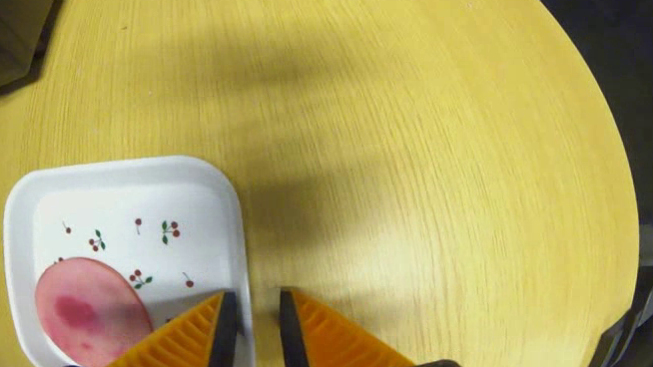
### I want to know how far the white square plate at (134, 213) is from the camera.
About 15.6 cm

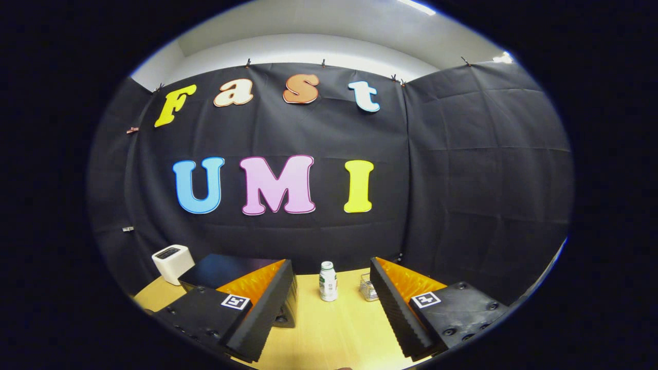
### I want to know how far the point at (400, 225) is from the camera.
About 102.3 cm

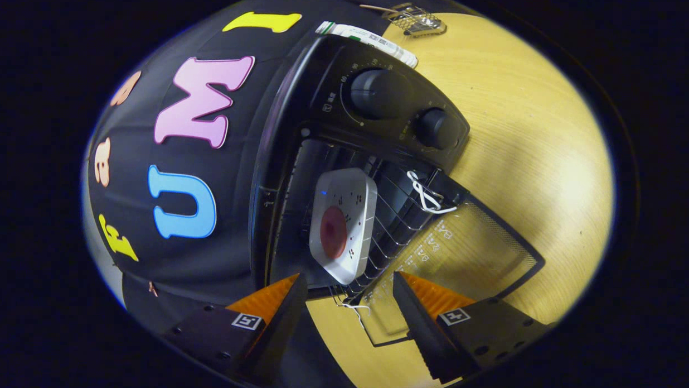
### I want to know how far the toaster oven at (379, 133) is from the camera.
About 11.0 cm

